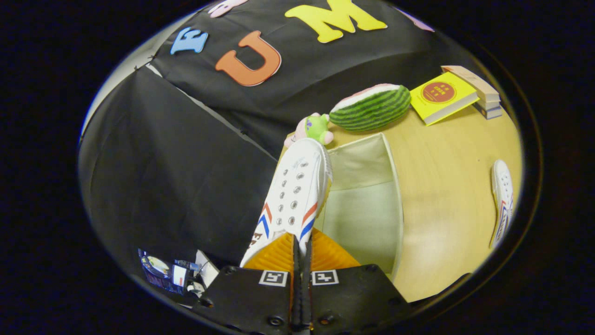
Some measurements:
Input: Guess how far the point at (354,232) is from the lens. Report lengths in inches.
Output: 11.4 in from the camera.
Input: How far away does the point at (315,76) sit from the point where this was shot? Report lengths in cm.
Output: I'd estimate 54.8 cm.
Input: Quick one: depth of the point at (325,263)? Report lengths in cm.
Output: 8.0 cm or so.
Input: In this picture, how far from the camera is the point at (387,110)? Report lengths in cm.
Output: 35.8 cm.
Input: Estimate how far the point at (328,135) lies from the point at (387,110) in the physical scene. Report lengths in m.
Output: Estimated: 0.228 m.
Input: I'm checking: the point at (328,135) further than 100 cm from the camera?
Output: No
